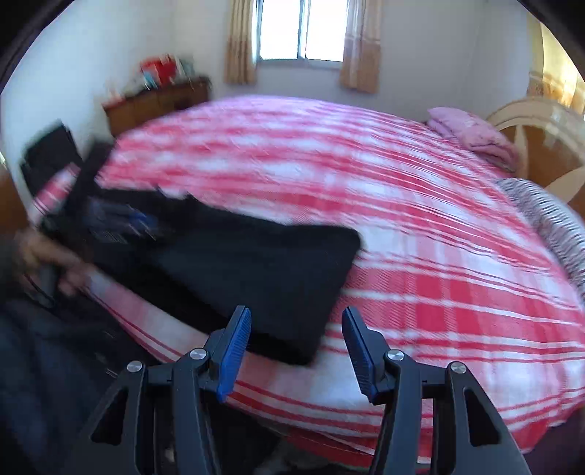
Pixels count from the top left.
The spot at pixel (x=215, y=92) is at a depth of 210.2 centimeters.
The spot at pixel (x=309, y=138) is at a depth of 56.5 centimeters.
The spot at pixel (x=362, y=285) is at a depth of 20.1 centimeters.
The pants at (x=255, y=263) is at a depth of 21.8 centimeters.
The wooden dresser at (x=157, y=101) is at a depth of 148.8 centimeters.
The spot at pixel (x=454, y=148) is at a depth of 73.2 centimeters.
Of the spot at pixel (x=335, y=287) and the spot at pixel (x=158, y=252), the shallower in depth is the spot at pixel (x=335, y=287).
